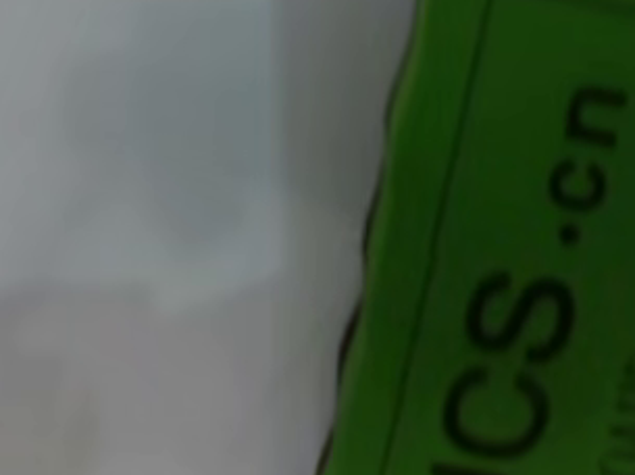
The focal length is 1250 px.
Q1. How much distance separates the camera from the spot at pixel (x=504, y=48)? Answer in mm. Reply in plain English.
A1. The image puts the spot at pixel (x=504, y=48) at a depth of 143 mm.

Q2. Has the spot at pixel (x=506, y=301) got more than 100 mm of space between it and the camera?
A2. yes

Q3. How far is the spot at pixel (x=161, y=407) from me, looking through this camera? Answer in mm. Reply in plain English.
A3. The depth of the spot at pixel (x=161, y=407) is 184 mm.

